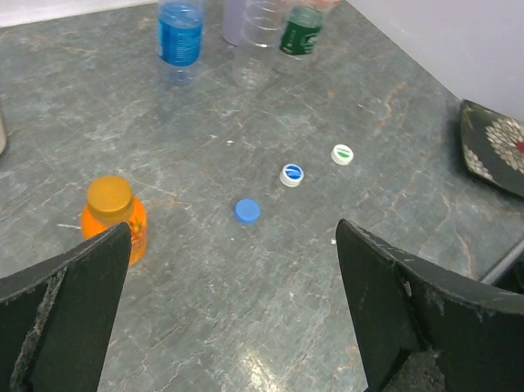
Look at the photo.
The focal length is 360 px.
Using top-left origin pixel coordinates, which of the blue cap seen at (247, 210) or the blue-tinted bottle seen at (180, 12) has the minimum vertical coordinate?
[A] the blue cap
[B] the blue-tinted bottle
[B] the blue-tinted bottle
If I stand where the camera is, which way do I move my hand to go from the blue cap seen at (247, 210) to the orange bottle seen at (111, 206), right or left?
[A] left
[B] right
[A] left
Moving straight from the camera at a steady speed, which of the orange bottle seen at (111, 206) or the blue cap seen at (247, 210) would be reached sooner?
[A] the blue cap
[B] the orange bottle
[B] the orange bottle
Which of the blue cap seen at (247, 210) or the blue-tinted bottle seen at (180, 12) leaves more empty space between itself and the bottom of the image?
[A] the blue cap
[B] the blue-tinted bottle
[B] the blue-tinted bottle
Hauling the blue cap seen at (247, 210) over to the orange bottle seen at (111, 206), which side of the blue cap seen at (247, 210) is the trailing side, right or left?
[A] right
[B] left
[A] right
